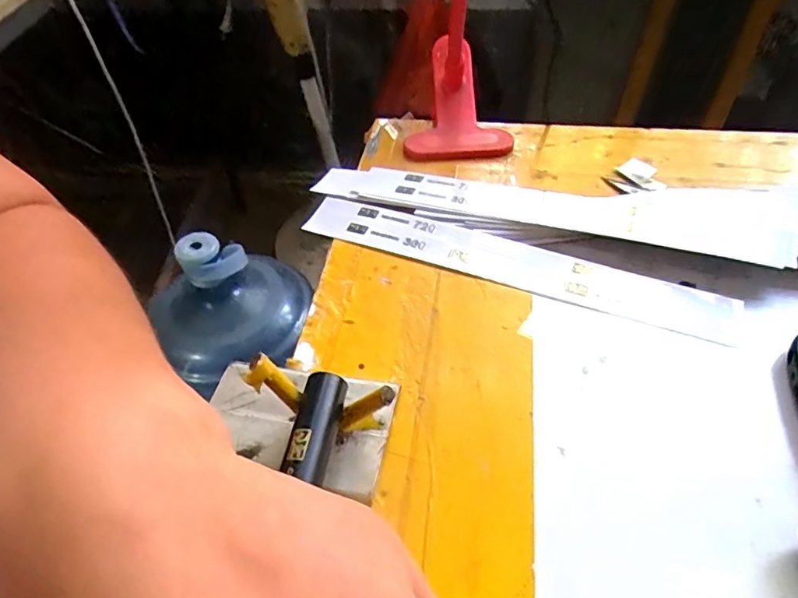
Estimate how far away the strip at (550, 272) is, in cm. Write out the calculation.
Edges: (314, 211), (743, 325)
True size ≈ 24.4 cm
Size in pixels = √((743 - 314)² + (325 - 211)²) = 444 px
Focal length ≈ 540 px
Depth = focal length · true size / size in pixels = 540 · 24.4 / 444 = 29.7 cm
